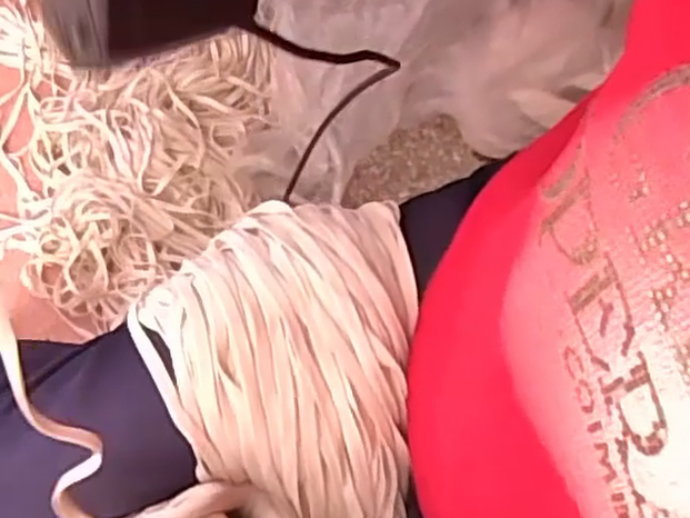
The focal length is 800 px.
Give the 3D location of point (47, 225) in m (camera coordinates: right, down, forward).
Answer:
(-0.341, -0.039, 0.868)

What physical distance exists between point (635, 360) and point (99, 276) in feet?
2.417

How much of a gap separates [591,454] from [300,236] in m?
0.229

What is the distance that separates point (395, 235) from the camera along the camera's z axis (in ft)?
1.479

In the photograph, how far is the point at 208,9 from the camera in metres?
0.253

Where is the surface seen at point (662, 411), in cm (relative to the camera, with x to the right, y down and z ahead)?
(6.8, 3.4, 19.6)

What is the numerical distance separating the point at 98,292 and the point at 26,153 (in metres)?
0.214

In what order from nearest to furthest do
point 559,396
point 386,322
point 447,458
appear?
point 559,396
point 447,458
point 386,322

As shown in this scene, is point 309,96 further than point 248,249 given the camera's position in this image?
Yes

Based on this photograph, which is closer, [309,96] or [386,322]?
[386,322]

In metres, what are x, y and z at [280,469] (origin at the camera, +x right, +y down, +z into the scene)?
(-0.035, 0.106, 0.407)

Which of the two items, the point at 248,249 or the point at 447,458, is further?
the point at 248,249

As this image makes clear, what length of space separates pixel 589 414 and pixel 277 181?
2.394ft

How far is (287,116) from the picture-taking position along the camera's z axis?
949 millimetres

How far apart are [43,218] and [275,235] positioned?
1.755 ft

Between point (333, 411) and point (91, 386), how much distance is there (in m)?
0.129

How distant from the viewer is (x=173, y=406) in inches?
16.32

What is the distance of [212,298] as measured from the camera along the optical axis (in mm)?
426

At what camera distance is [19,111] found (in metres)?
0.946

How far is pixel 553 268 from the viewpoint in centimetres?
23.4

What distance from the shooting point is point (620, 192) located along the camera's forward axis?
20.2 cm

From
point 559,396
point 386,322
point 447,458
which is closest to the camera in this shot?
point 559,396

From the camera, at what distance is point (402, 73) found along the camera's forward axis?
990 millimetres
